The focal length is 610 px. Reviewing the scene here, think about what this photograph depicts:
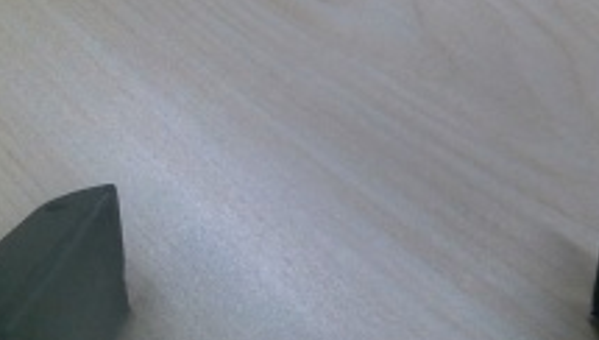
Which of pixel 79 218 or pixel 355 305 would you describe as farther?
pixel 355 305

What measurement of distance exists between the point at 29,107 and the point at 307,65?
0.058m

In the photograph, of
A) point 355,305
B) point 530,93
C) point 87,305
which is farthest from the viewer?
point 530,93

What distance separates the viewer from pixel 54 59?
130 millimetres

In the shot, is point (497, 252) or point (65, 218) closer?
point (65, 218)

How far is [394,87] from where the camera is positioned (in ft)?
0.408

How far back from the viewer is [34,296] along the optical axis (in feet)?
0.212

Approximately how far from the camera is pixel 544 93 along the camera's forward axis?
123 mm

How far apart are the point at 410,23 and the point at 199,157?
0.055 meters

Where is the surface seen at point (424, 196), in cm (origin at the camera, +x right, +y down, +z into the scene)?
(2.3, 0.5, 11.2)

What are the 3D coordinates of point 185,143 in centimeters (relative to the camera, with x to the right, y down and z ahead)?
(-2.2, -0.5, 11.9)

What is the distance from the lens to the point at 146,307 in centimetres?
10.2

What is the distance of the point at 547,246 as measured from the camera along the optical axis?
0.106 metres

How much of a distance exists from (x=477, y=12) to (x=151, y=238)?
85mm

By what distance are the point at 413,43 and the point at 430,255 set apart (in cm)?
4.9

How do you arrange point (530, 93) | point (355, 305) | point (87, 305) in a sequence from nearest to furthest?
point (87, 305)
point (355, 305)
point (530, 93)

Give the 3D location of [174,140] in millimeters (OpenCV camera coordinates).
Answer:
(-24, -6, 119)

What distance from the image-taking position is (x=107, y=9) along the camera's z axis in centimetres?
13.7

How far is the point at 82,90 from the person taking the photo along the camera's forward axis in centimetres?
12.6

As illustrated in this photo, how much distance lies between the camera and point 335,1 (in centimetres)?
13.7

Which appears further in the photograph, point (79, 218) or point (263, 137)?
point (263, 137)

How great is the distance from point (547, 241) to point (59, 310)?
0.264 ft

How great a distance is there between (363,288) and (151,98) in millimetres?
58
